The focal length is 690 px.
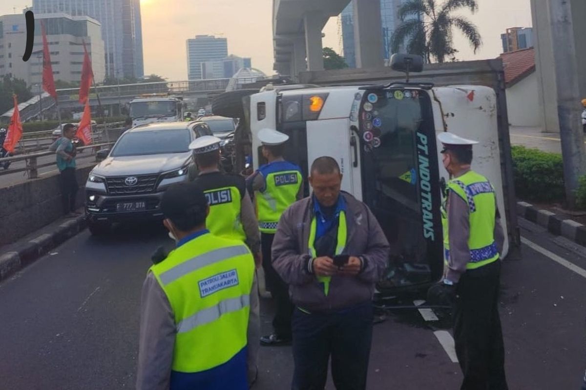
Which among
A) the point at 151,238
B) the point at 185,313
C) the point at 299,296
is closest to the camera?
the point at 185,313

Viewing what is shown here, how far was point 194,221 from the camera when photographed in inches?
107

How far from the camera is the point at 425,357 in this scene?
5.39 metres

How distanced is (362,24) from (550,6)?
68.9 ft

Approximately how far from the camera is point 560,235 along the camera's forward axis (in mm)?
10016

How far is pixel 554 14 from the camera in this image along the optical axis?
36.0ft

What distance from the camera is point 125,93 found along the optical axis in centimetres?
6378

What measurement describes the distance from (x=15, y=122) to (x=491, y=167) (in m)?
13.2

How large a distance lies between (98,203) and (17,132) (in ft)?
22.6

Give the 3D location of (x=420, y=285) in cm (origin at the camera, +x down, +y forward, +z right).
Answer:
(83, 632, 116)

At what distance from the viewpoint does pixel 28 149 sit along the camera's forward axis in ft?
98.2

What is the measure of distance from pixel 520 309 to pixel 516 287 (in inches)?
30.6

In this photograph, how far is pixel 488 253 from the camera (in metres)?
4.23

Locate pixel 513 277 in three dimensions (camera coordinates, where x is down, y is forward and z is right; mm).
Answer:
(918, 7723, 2466)

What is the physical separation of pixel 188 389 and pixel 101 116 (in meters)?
27.6

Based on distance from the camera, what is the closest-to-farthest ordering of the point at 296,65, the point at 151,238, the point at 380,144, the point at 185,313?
the point at 185,313, the point at 380,144, the point at 151,238, the point at 296,65

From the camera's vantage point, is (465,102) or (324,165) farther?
(465,102)

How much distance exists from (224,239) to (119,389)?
2.66 meters

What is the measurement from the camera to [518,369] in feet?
16.7

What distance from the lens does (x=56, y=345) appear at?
6.12 meters

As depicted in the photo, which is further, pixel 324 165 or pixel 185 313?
pixel 324 165

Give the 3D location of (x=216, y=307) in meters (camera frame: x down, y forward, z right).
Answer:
(0.44, 2.69, -0.30)
